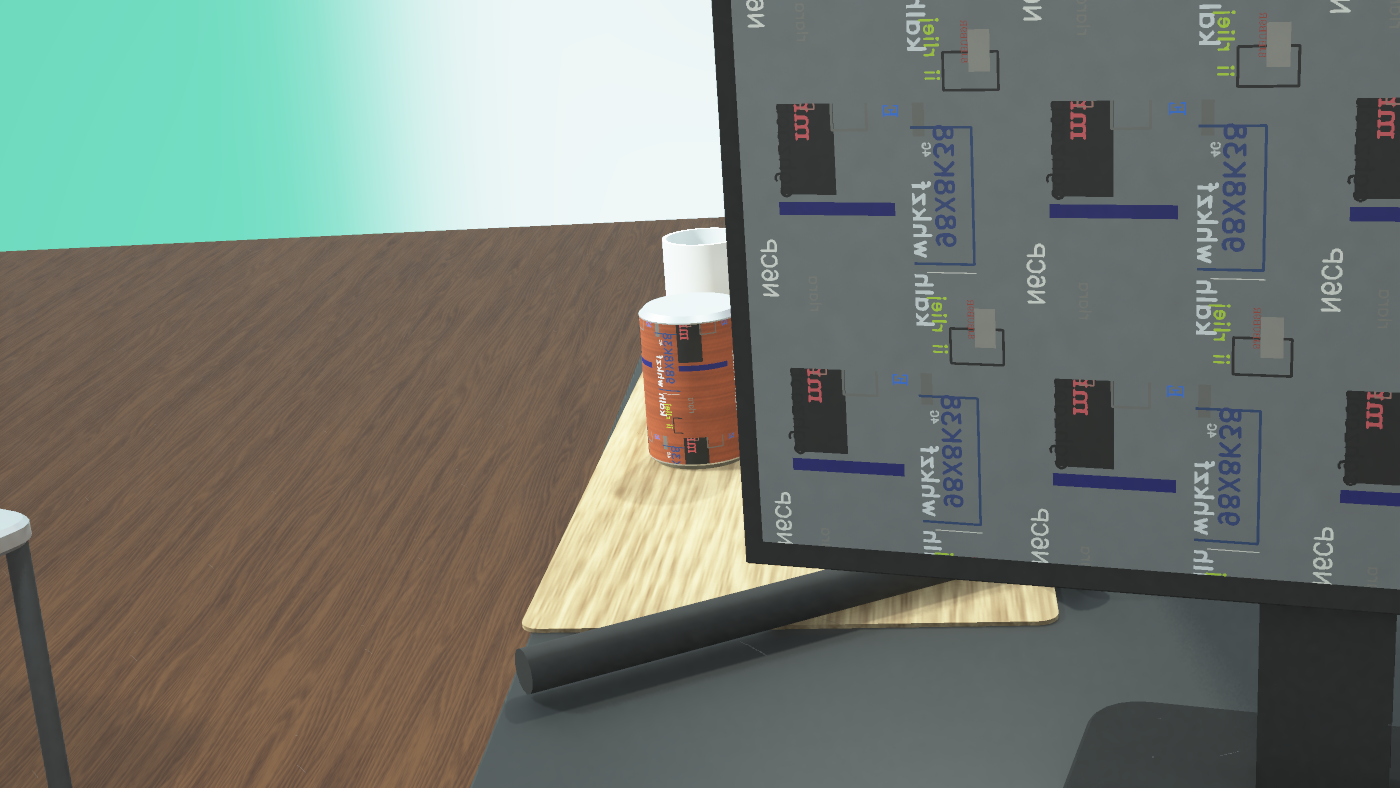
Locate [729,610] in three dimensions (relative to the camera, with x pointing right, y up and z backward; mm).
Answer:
(16, -117, -1038)

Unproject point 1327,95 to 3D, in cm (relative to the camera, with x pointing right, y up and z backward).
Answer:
(24.2, 11.5, -73.8)

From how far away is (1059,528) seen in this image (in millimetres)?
829

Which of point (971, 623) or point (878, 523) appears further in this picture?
point (971, 623)

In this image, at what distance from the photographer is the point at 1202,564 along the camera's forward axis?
811mm

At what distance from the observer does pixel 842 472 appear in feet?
2.814

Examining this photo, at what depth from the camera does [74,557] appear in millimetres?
3441

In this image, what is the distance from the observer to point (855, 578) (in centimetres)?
107.0

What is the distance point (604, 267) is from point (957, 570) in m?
4.572

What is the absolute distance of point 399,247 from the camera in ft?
19.121

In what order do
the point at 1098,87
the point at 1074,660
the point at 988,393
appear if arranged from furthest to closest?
1. the point at 1074,660
2. the point at 988,393
3. the point at 1098,87

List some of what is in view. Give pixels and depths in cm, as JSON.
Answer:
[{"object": "can", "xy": [689, 380], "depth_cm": 130.7}]

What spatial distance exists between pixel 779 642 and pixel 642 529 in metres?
0.197

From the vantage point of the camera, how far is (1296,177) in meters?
0.751

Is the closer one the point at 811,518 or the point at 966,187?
the point at 966,187

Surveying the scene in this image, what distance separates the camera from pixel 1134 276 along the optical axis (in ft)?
2.576

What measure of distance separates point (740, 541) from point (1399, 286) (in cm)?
52.6

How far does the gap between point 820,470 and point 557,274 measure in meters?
4.519
